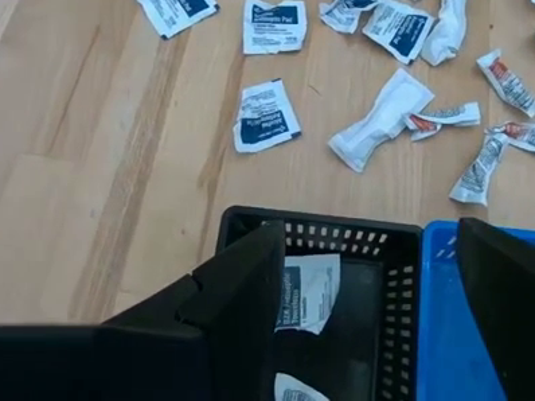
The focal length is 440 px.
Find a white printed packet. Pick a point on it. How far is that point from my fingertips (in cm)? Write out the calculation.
Where the fingertips would meet: at (368, 236), depth ≈ 10.9 cm
White printed packet: at (506, 82), depth ≈ 32.9 cm
Ahead = object depth - fingertip depth = 32.9 - 10.9 = 22.0 cm
Right of the fingertips ≈ 12.6 cm
Down from the fingertips ≈ -7.9 cm
Total distance = √(ahead² + right² + down²) = √(22.0² + 12.6² + (-7.9)²) = 26.6 cm
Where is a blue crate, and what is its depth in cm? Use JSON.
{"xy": [455, 365], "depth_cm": 26.3}
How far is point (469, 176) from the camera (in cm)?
30.0
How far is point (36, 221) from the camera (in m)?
0.28
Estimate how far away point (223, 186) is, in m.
0.30
